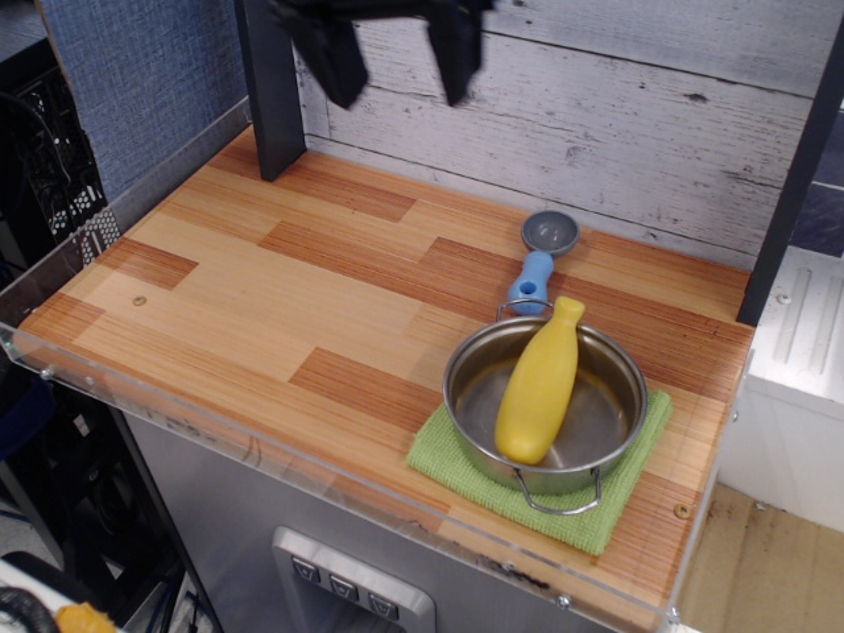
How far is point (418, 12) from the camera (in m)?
0.323
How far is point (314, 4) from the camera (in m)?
0.337
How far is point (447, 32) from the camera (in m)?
0.314
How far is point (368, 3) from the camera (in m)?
0.328
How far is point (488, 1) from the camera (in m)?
0.309
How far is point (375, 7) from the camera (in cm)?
32.8
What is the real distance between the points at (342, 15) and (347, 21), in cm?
0.3
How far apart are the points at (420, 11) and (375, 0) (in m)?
0.019
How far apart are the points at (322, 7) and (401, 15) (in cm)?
3.6
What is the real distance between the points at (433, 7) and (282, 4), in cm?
7.0
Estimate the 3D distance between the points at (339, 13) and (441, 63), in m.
0.049
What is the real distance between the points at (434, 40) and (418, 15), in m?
0.014
